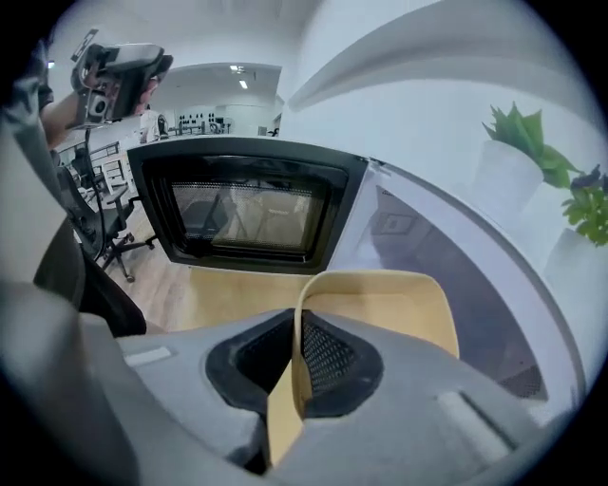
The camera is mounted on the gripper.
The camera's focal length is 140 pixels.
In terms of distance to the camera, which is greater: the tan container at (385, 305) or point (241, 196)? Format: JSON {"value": "point (241, 196)"}
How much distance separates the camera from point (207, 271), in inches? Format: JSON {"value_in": 11.5}
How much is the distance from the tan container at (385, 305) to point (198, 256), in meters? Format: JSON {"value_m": 0.334}
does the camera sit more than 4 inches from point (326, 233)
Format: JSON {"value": true}
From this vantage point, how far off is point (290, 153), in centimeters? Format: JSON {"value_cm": 15.5}
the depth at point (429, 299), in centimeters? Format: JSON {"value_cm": 13.3}
